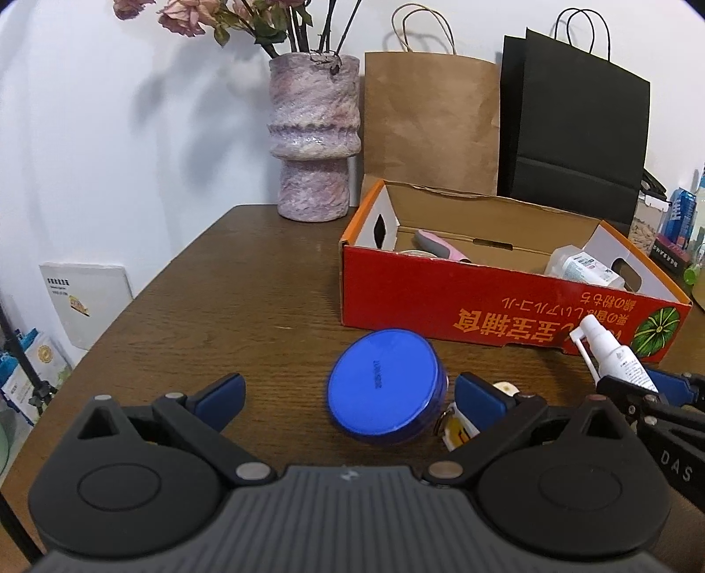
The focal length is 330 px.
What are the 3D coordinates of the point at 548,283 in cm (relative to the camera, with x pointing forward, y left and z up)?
(19.5, -13.5, 0.8)

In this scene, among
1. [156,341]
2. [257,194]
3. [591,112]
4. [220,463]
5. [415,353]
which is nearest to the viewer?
[220,463]

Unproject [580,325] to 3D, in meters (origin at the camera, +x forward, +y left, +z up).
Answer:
(0.189, -0.161, -0.022)

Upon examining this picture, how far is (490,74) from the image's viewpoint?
362mm

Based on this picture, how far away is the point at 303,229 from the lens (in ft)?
1.396

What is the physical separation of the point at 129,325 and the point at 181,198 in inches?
15.80

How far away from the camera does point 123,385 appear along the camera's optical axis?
18.6cm

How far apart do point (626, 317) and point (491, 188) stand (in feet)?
0.957

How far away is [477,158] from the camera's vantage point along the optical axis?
1.357ft

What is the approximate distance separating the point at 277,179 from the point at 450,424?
0.487 meters

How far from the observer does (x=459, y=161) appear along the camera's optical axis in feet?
1.372

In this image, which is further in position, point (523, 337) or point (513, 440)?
point (523, 337)

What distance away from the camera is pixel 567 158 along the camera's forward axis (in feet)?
1.192

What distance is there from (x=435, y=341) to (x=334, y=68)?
0.329m

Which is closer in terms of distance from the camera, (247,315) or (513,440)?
(513,440)

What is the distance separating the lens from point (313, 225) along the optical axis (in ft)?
1.455

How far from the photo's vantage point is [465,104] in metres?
0.385

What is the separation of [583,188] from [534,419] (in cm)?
46.2

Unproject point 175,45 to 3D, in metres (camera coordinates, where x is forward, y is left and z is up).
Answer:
(0.398, 0.314, 0.446)

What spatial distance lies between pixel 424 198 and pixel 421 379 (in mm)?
303

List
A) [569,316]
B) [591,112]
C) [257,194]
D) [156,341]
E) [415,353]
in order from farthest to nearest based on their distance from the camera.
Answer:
[257,194] → [591,112] → [156,341] → [569,316] → [415,353]

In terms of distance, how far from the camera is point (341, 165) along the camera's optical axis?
1.415 ft
